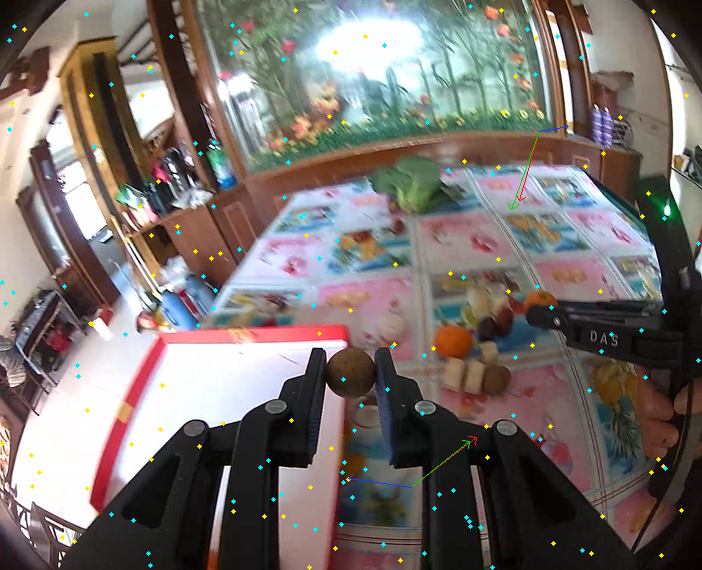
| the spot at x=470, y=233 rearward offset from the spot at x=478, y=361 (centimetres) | 16.6 |
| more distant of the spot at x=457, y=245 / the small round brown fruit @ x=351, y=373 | spot at x=457, y=245 |
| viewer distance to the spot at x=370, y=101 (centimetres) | 107.4 |
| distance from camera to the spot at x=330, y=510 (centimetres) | 14.4 |
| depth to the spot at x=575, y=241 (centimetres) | 29.3 |
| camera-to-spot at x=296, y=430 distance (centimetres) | 7.5 |
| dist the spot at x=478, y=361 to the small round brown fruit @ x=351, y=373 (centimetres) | 14.4 |
